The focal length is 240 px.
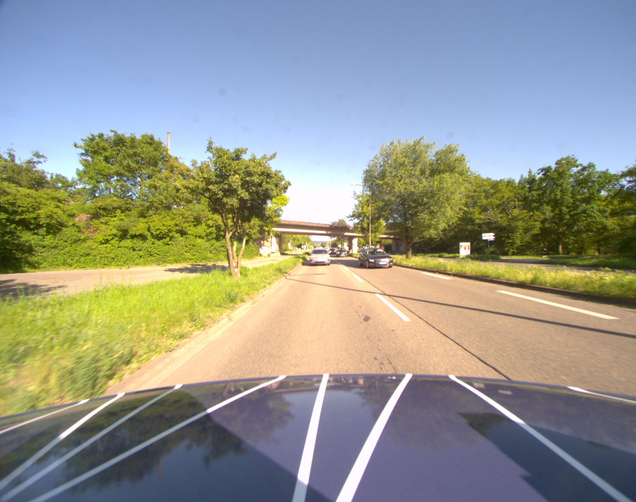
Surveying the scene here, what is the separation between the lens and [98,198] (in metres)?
19.1

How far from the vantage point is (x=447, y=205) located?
16259 mm

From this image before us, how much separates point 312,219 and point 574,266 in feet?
111

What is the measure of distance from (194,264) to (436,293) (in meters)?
18.3

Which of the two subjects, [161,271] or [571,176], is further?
[571,176]

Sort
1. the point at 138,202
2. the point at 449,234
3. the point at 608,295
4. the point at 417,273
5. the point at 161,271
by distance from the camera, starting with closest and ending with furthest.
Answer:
the point at 608,295, the point at 417,273, the point at 161,271, the point at 138,202, the point at 449,234

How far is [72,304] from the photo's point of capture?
20.3 ft

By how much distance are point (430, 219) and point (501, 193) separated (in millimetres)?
37095

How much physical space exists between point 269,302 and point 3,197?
15887mm

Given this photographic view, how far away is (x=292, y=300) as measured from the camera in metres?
8.20

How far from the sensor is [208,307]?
583cm

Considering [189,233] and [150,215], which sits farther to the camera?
[189,233]

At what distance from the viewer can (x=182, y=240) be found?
2028 centimetres

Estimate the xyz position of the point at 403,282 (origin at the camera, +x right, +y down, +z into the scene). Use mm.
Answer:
(3947, 1463, 11135)

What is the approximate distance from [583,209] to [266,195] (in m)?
44.2

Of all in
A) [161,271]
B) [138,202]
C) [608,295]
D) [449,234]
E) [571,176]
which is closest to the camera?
[608,295]

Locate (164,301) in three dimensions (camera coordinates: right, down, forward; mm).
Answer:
(-4035, 1337, 6597)

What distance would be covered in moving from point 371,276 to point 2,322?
13.0 metres

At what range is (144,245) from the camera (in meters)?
18.3

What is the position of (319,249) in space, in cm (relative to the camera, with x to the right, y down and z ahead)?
(16, -18, 2446)

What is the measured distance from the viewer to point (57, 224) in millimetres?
15082

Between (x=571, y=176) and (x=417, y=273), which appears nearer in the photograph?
(x=417, y=273)

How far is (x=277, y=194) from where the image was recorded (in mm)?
10196
